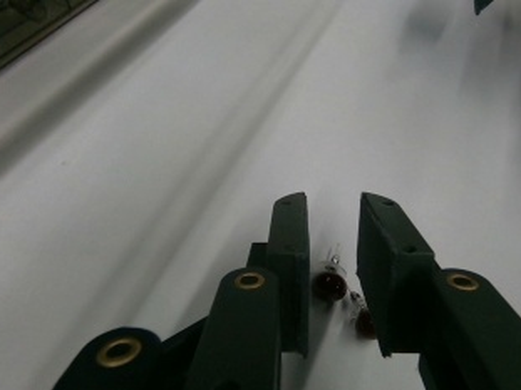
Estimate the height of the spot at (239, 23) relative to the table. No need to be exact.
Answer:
0 mm
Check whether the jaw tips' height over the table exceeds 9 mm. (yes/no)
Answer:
yes
